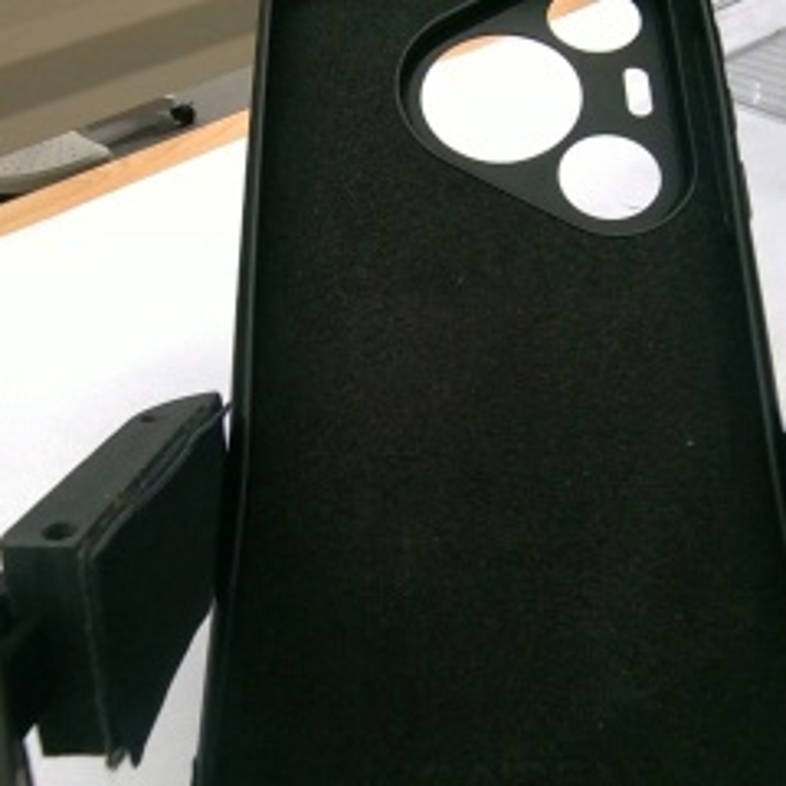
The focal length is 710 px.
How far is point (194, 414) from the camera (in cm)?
8.7
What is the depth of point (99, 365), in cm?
27.5
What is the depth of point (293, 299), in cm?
10.0
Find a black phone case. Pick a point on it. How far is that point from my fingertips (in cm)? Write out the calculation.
Where the fingertips would meet: pixel (487, 440), depth ≈ 11.4 cm
Black phone case: pixel (515, 600), depth ≈ 8.7 cm
Ahead = object depth − fingertip depth = 8.7 − 11.4 = -2.7 cm
Right of the fingertips ≈ 0.1 cm
Down from the fingertips ≈ 1.8 cm
Straight-line distance = √(ahead² + right² + down²) = √((-2.7)² + 0.1² + 1.8²) = 3.2 cm
